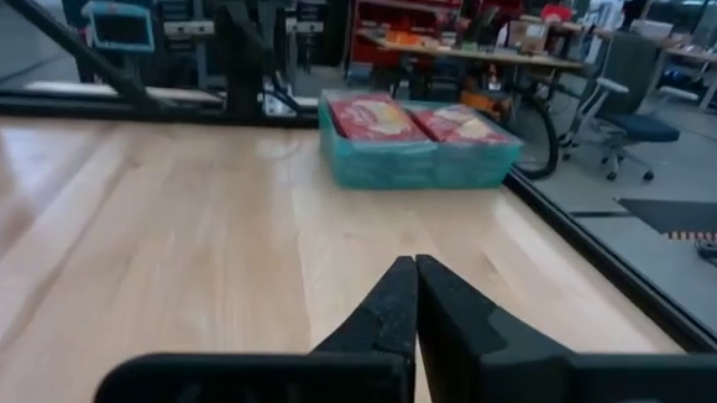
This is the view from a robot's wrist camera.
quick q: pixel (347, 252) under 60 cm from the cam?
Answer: Yep
